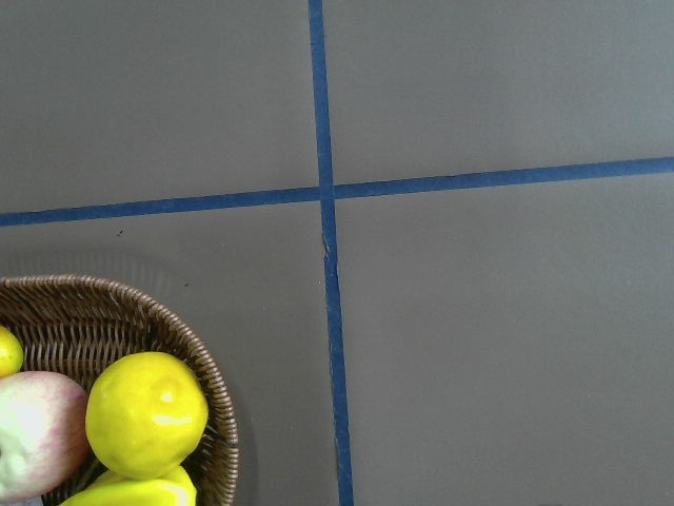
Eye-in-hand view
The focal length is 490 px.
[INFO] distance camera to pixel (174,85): 14.4in
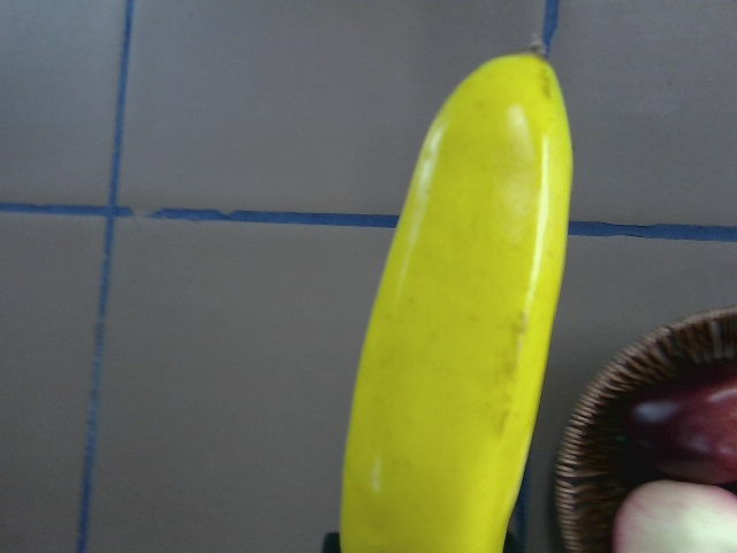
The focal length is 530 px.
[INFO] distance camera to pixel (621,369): 12.7in
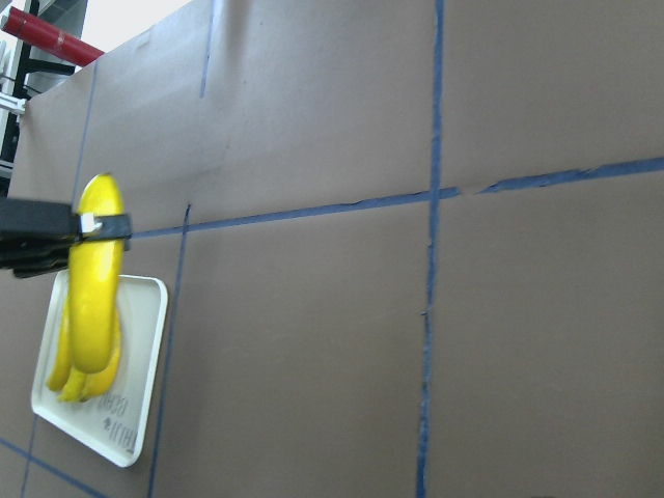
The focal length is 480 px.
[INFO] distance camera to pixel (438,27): 19.2in
